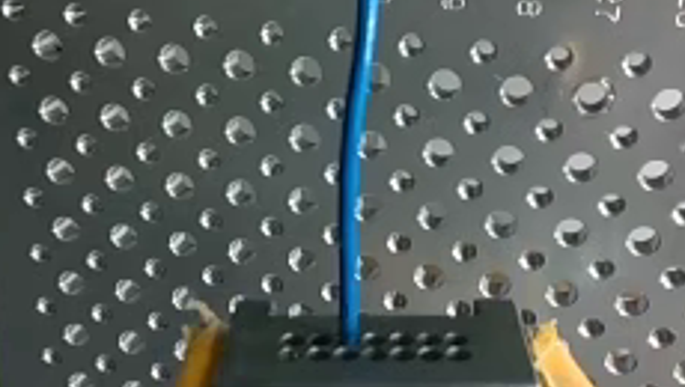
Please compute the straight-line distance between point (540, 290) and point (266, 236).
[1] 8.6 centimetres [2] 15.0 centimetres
[1] 8.6 centimetres
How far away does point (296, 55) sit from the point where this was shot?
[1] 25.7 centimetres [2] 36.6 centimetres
[1] 25.7 centimetres
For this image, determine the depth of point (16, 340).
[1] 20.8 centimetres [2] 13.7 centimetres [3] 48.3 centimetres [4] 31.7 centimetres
[4] 31.7 centimetres
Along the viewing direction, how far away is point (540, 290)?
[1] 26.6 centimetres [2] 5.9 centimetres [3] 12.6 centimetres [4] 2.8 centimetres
[1] 26.6 centimetres
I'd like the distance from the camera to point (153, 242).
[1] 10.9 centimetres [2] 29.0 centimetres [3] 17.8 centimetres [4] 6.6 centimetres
[2] 29.0 centimetres
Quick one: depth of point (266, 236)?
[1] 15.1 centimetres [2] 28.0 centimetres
[2] 28.0 centimetres
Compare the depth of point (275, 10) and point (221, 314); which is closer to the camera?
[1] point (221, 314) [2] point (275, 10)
[2] point (275, 10)
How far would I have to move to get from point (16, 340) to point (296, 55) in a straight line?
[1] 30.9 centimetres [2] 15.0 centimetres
[2] 15.0 centimetres
